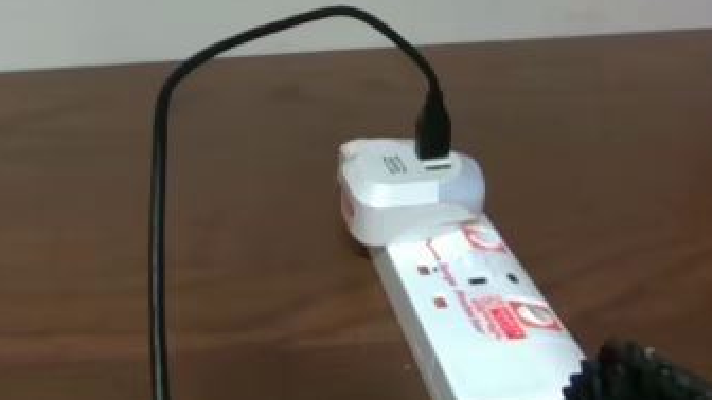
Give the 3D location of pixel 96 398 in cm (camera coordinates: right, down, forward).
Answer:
(-11.7, 9.1, 30.1)

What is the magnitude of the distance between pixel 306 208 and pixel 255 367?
0.426 feet

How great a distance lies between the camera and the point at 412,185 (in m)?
0.35

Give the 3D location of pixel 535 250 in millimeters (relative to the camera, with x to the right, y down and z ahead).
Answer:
(97, 28, 411)

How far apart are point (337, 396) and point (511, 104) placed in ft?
1.06

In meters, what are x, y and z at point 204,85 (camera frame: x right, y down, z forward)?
(-0.129, -0.097, 0.571)

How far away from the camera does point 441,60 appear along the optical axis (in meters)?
0.63

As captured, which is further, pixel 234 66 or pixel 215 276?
pixel 234 66

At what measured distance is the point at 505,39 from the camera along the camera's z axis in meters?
0.68

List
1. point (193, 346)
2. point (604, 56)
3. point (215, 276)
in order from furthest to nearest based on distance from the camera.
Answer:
point (604, 56)
point (215, 276)
point (193, 346)

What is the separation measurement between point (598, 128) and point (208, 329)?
13.14 inches

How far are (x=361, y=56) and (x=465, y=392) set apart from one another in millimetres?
399

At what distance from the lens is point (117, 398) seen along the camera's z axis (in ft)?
0.99

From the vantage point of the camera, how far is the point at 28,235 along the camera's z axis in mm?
393

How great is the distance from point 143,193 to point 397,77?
0.840 ft

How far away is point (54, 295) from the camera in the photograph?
353mm

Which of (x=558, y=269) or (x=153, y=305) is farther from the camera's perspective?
(x=558, y=269)

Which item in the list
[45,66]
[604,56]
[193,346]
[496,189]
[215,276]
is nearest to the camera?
[193,346]

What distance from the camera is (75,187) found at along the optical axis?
1.438ft

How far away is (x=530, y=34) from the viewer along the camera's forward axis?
0.69 m

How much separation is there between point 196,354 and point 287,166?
177 mm

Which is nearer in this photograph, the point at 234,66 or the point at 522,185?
the point at 522,185

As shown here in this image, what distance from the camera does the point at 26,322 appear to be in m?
0.34
